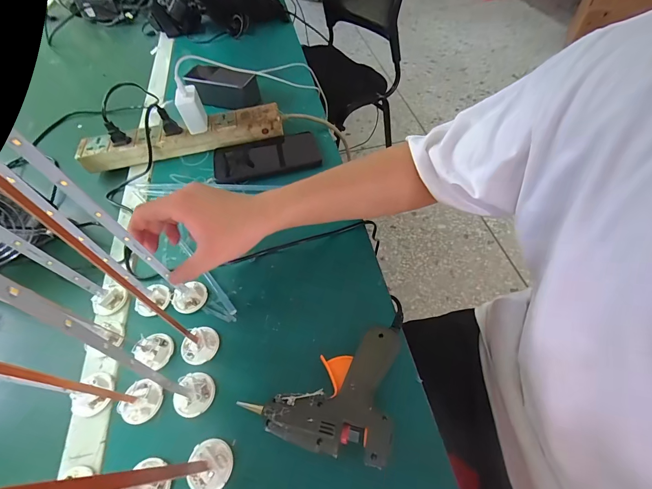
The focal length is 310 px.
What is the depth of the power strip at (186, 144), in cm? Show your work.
Opposite edges: (75, 157), (283, 119)
Physical span ~ 34.3 cm
Span in the image = sqrt((283 - 75)**2 + (157 - 119)**2) = 211 px
Distance = focal length * physical span / span in the image = 310 * 34.3 / 211 = 50.4 cm
